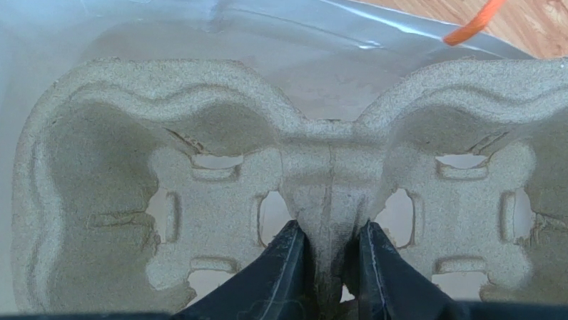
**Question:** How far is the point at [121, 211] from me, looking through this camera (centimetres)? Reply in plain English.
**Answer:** 17.2 cm from the camera.

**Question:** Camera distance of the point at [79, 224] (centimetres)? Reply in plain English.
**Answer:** The camera is 16.0 cm from the point at [79, 224].

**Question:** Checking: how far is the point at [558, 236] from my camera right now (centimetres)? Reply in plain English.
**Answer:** Maybe 15.4 cm.

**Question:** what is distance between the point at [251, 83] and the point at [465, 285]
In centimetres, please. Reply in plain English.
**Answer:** Straight line: 11.0 cm.

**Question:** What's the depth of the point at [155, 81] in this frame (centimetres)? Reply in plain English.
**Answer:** 13.6 cm or so.

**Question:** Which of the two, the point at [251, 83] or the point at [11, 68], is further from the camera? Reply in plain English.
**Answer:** Probably the point at [11, 68].

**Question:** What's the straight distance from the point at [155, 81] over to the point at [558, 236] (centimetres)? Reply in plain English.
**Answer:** It comes to 14.4 cm.

